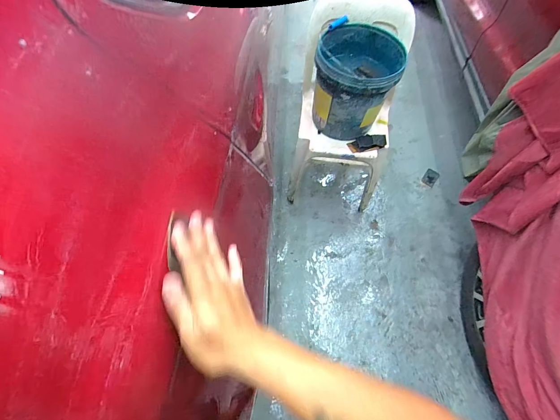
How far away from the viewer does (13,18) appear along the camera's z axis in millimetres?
258

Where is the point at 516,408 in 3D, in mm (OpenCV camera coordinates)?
(751, 630, 963)

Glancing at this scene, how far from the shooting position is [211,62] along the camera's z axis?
0.503m

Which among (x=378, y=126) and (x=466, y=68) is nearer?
(x=378, y=126)

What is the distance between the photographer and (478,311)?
1.234m

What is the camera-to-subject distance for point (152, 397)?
30.7 centimetres

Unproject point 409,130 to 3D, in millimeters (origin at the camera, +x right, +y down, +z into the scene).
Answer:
(858, -529, 2005)

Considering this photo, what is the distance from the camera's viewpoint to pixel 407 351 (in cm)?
126.0

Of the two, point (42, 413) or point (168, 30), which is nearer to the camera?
point (42, 413)

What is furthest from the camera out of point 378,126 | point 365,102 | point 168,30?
point 378,126

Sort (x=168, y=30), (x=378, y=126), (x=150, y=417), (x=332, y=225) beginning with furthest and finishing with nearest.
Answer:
(x=332, y=225)
(x=378, y=126)
(x=168, y=30)
(x=150, y=417)

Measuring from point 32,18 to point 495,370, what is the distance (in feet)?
4.741

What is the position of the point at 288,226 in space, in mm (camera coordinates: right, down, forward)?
(43, 81, 1505)

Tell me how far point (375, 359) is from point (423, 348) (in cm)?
20.9

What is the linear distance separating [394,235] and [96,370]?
1.463 m

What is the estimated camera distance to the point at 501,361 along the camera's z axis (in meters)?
1.037

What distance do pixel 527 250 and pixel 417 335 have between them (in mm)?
548

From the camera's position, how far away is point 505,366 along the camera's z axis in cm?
101.7

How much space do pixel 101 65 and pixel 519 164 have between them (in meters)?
1.227

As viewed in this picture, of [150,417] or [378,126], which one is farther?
[378,126]

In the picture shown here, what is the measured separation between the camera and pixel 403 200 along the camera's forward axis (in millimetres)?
1628

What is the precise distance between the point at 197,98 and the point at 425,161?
169.9 cm

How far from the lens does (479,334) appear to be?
48.64 inches
